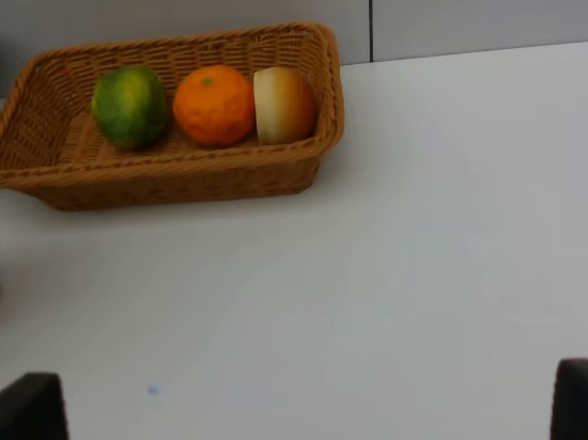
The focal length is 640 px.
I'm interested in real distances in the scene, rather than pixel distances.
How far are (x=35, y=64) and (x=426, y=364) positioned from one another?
390mm

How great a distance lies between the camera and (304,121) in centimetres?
48.7

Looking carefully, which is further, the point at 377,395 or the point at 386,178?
the point at 386,178

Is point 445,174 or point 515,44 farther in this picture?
point 515,44

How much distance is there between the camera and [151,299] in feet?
1.424

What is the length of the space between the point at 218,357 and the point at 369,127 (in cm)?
24.6

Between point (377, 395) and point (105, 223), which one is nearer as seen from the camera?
point (377, 395)

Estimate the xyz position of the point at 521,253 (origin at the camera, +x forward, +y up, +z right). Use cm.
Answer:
(43.4, -2.3, 15.1)

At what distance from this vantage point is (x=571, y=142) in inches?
19.97

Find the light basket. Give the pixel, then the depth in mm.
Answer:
(325,71), 506 mm

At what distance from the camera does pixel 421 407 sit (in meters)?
0.361

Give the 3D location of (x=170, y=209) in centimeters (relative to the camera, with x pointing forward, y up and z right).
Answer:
(49.5, 0.8, -9.5)

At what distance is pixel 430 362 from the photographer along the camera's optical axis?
380 mm

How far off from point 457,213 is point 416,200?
1.22 inches

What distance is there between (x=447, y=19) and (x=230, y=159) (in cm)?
26.9

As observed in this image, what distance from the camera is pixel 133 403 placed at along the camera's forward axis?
37.9cm

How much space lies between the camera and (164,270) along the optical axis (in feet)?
1.479

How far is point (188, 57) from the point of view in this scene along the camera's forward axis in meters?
0.555
